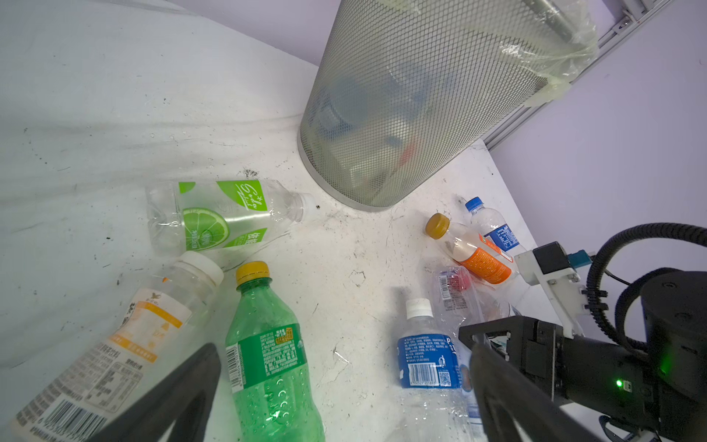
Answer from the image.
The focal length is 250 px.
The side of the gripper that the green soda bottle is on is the left.
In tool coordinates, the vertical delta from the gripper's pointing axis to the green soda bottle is 9.2 cm down.
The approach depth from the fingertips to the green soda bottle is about 5.8 cm.
